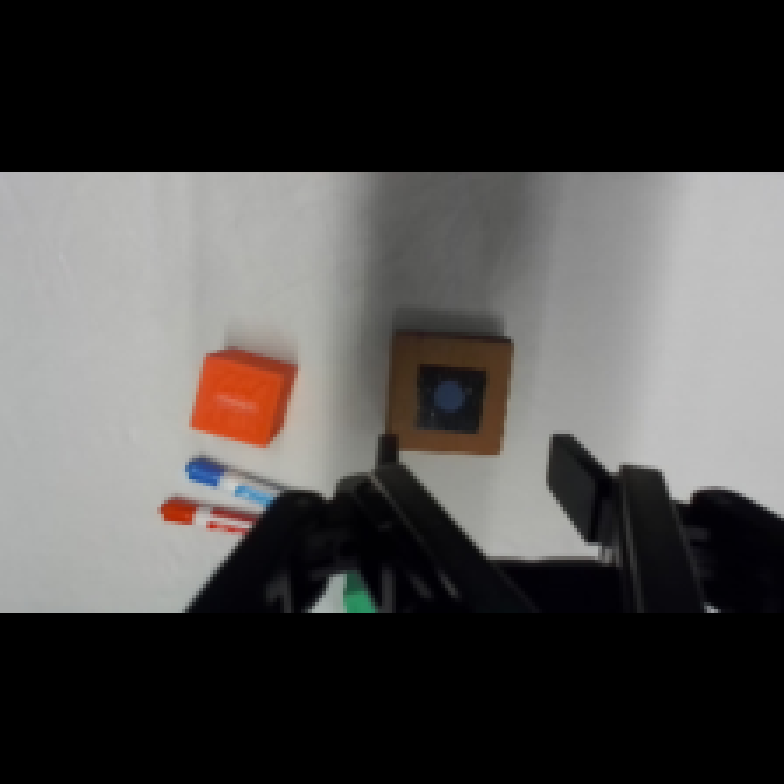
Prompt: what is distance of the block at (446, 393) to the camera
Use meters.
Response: Somewhere near 0.316 m.

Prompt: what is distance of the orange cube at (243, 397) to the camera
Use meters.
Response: Somewhere near 0.301 m.

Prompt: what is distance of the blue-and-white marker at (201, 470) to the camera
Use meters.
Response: Somewhere near 0.348 m.

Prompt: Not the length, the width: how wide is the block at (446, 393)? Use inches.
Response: Looks like 3.4 in.

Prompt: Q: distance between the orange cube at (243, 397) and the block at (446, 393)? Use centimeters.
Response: My estimate is 14.7 cm.

